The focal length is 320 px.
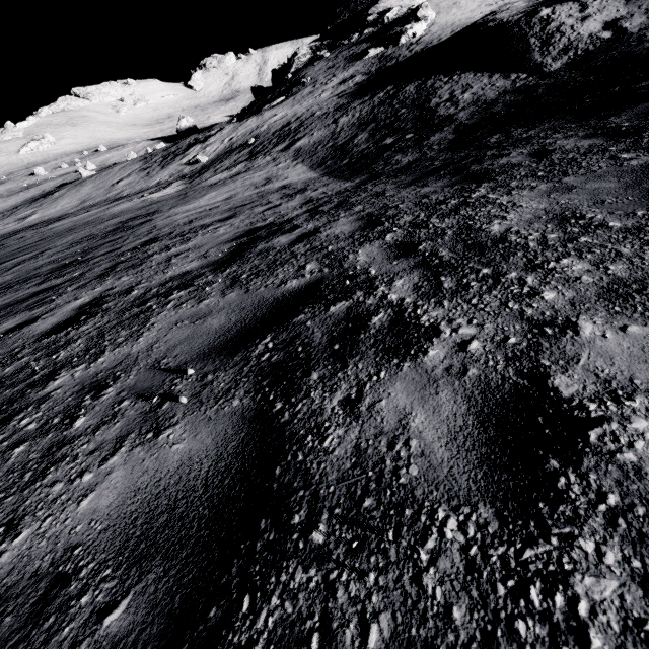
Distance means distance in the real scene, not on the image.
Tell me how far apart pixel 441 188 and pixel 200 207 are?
9.22 m

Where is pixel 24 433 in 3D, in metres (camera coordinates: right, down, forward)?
(-1.98, 0.72, 2.14)

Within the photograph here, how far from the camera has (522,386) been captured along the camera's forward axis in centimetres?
143

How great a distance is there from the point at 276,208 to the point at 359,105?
1590cm

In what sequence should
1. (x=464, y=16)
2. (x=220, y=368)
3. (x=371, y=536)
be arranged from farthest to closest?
(x=464, y=16) → (x=220, y=368) → (x=371, y=536)

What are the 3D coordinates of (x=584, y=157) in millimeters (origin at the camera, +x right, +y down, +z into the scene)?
(3529, -2263, 4402)

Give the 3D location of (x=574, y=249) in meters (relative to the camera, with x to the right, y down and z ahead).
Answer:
(1.81, -0.54, 2.35)

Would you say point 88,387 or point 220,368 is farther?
point 88,387

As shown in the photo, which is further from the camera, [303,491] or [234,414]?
[234,414]

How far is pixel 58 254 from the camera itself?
384 inches

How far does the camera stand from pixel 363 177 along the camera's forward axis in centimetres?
948

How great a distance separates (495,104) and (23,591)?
15660mm

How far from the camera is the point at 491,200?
3.94m

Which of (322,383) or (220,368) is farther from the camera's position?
(220,368)

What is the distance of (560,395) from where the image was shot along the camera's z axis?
4.39ft

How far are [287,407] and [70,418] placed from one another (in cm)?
157

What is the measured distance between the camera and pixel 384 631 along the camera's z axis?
2.83 ft

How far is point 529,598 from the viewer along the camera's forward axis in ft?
2.76

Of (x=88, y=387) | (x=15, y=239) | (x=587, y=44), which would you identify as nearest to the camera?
(x=88, y=387)

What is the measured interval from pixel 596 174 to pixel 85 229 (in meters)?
15.7

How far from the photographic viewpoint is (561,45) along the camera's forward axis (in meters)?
14.1

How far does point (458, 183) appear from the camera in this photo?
17.4ft

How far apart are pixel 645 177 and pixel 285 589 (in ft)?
14.9
